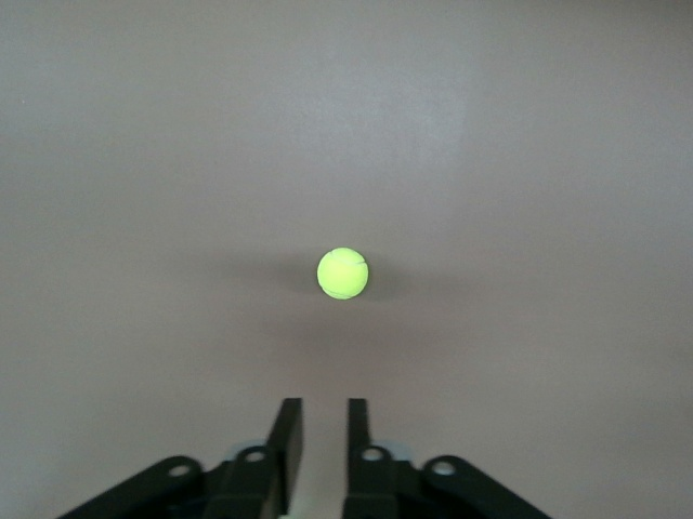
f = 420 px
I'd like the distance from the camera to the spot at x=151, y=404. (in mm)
approximately 628 mm
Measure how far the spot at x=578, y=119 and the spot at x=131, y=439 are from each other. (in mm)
approximately 781 mm
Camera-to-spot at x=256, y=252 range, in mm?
approximately 577 mm
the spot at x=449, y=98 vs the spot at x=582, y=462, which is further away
the spot at x=582, y=462
